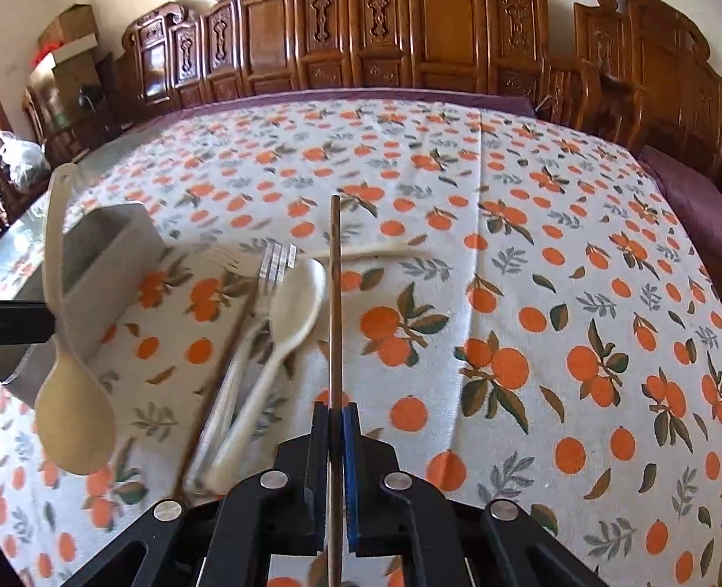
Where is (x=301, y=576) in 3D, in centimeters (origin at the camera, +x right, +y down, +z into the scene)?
(-2.5, 13.0, 11.6)

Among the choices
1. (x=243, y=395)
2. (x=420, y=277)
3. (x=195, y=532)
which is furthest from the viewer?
(x=420, y=277)

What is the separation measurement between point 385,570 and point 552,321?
0.605 feet

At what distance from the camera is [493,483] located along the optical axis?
0.466ft

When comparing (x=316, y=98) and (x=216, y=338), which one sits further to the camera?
(x=316, y=98)

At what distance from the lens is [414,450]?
158 mm

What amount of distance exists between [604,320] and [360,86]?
122.6 centimetres

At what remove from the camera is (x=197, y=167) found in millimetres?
435

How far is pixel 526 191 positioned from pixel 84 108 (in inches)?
80.74

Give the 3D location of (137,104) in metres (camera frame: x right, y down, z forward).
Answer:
(-1.212, -1.121, 1.395)

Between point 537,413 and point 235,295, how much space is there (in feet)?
0.721

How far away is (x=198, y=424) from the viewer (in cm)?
17.3

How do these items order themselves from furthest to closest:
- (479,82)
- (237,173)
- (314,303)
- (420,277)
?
(479,82) → (237,173) → (420,277) → (314,303)

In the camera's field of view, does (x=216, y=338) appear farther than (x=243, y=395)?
Yes

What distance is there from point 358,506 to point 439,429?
11.0 cm

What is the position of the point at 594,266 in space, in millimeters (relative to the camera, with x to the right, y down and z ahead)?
(201, -29, 242)

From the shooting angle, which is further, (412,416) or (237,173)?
(237,173)

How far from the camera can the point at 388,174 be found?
1.155 ft

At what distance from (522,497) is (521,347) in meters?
0.092

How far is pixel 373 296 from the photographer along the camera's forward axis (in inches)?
9.14

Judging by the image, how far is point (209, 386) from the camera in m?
0.191

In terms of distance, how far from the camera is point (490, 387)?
0.589 feet

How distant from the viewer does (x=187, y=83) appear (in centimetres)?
127.0
